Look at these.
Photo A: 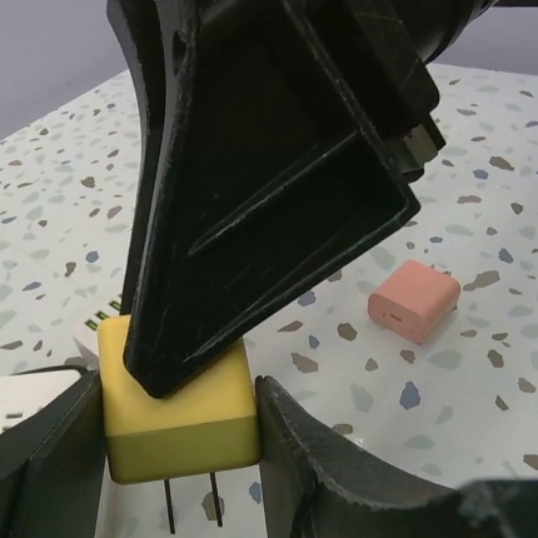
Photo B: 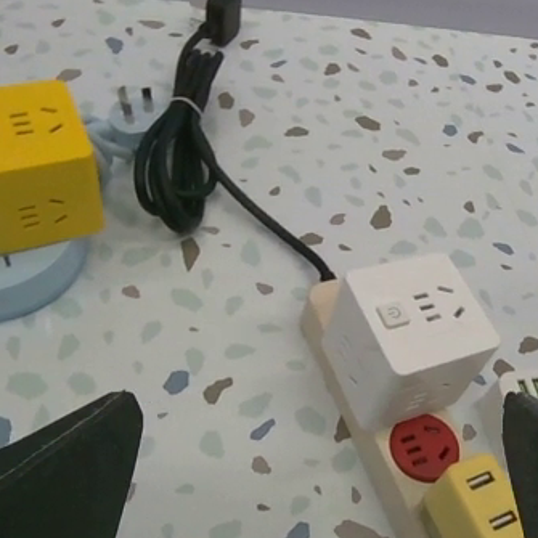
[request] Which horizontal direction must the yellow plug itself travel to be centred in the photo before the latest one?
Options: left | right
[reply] right
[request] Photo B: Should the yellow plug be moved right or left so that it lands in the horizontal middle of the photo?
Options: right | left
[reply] left
